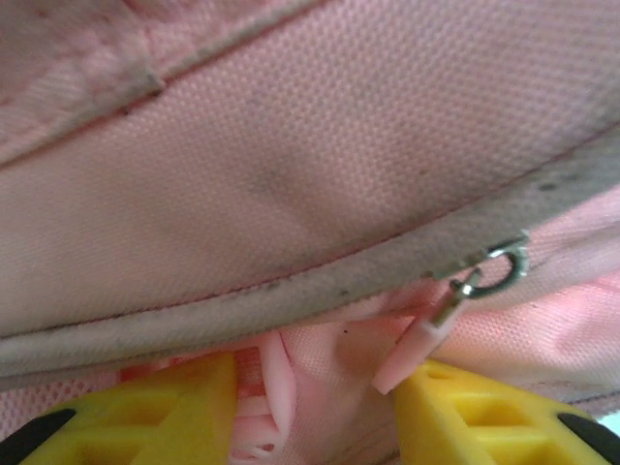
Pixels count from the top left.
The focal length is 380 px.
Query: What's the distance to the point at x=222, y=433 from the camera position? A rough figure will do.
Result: 3 in
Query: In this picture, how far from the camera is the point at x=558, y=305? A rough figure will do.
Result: 3 in
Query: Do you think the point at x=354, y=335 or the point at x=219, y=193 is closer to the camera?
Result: The point at x=219, y=193
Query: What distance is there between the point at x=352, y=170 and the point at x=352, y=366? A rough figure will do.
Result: 2 in
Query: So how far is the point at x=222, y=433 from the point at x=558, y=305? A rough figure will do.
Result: 3 in
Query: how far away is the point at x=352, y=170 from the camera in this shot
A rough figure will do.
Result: 2 in
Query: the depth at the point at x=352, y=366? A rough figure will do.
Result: 4 in
